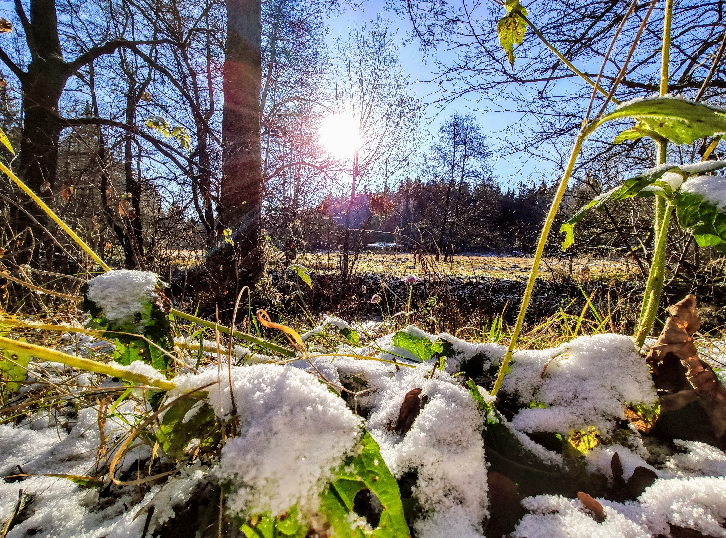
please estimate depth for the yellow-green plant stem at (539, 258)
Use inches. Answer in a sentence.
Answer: It's roughly 10.5 inches from the lens.
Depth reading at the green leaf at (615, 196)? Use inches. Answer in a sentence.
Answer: I'd say 10.4 inches.
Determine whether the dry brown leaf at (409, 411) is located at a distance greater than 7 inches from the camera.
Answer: yes
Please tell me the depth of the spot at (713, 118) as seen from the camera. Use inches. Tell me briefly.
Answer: Around 8.1 inches.
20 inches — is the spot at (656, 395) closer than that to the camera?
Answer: yes
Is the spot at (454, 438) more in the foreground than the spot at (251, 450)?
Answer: no
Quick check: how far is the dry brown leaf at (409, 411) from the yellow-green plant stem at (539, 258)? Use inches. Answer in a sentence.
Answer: My estimate is 5.9 inches.
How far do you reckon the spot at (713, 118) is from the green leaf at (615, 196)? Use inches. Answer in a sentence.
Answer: It's about 2.7 inches.
